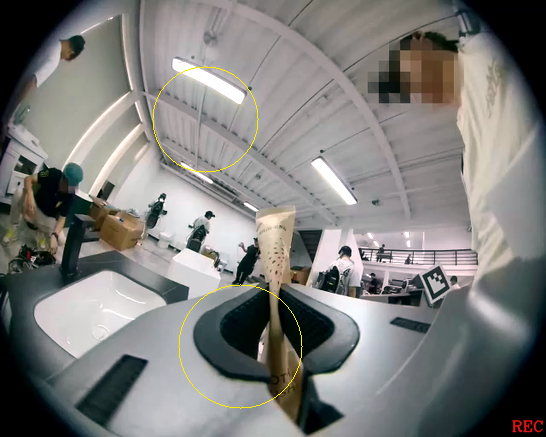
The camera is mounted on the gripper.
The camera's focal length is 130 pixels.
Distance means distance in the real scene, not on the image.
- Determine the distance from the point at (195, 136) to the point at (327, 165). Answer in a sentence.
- The Euclidean distance from the point at (195, 136) to the point at (327, 165) measures 2.90 metres.
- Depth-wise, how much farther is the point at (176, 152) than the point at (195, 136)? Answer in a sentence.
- With the point at (195, 136) set to zero depth, the point at (176, 152) sits at 0.82 metres.
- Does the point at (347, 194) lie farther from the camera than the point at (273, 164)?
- no
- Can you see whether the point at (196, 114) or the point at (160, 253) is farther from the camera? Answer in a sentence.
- Checking the point at (196, 114) against the point at (160, 253), the farther from the camera turns out to be the point at (160, 253).
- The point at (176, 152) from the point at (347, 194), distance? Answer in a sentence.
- In the real scene, the point at (176, 152) and the point at (347, 194) are separated by 4.85 metres, point to point.
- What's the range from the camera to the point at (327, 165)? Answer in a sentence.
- The depth at the point at (327, 165) is 1.80 metres.
